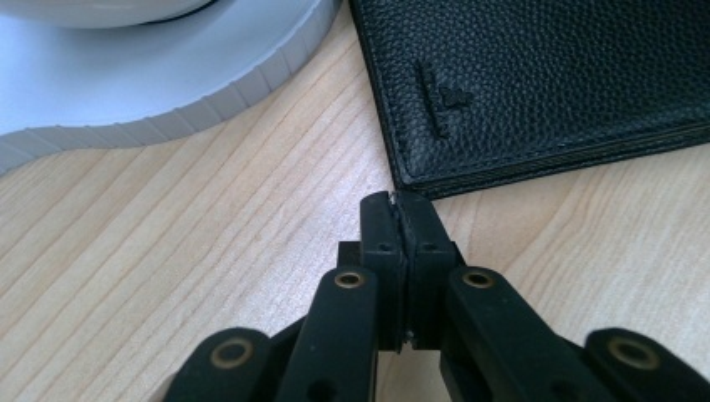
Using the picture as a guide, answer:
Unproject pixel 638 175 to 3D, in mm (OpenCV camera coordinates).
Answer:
(93, -9, 118)

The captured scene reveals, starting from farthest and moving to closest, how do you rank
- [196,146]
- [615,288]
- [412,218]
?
1. [196,146]
2. [615,288]
3. [412,218]

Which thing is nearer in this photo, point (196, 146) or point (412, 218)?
point (412, 218)

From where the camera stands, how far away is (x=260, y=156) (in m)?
0.13

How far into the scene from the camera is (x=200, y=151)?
12.9 centimetres

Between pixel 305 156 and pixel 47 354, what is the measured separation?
0.10 metres

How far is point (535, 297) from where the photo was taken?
0.357 ft

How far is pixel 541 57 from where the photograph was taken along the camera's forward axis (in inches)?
4.57

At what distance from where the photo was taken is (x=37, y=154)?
0.13 metres

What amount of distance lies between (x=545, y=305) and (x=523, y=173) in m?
0.04

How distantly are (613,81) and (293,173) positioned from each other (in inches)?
4.20

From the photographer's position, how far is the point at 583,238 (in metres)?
0.11

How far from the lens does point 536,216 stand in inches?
4.57

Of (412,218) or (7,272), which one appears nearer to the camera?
(412,218)

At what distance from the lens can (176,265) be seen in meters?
0.12

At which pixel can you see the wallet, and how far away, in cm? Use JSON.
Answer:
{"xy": [543, 86], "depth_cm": 11.3}

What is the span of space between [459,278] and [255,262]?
70 millimetres

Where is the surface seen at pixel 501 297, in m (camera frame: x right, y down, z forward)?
(0.026, 0.017, 0.065)
